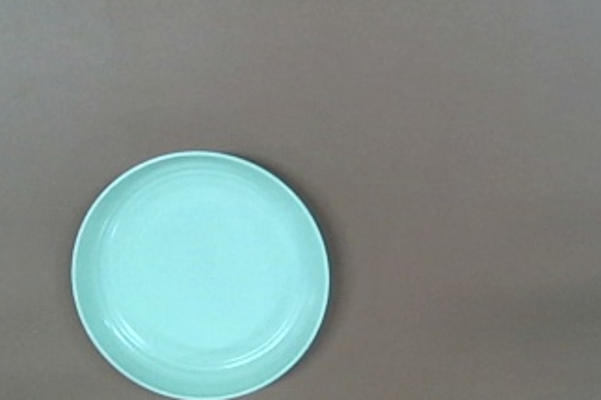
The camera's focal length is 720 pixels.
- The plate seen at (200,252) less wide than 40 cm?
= Yep
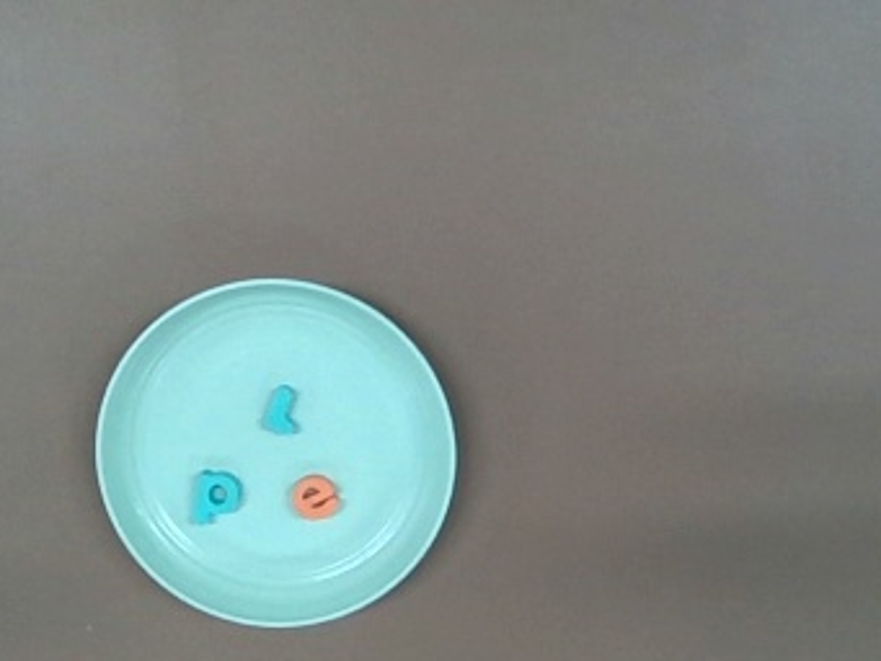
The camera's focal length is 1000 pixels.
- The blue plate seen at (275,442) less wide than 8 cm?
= Nope
